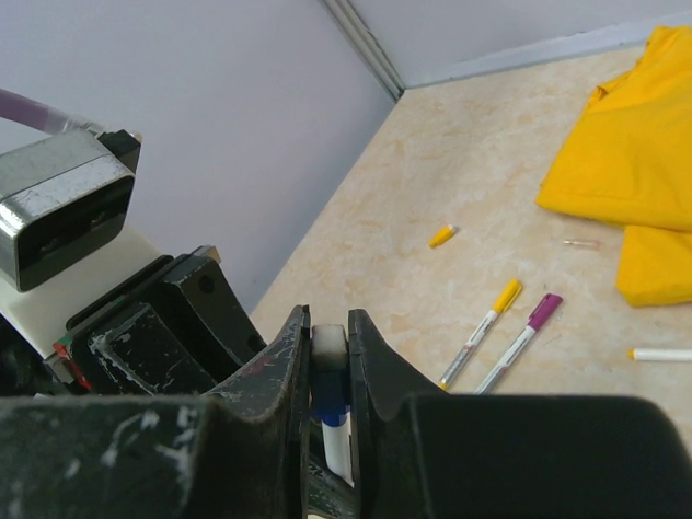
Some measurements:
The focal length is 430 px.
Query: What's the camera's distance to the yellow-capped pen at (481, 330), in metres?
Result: 0.445 metres
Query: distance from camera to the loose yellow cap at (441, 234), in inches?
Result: 22.2 inches
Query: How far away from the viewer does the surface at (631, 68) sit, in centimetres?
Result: 53.1 centimetres
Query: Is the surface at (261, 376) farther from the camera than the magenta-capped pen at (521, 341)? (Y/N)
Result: N
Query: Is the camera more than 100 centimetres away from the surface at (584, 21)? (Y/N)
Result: N
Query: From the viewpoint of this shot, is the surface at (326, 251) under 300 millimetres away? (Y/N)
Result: N
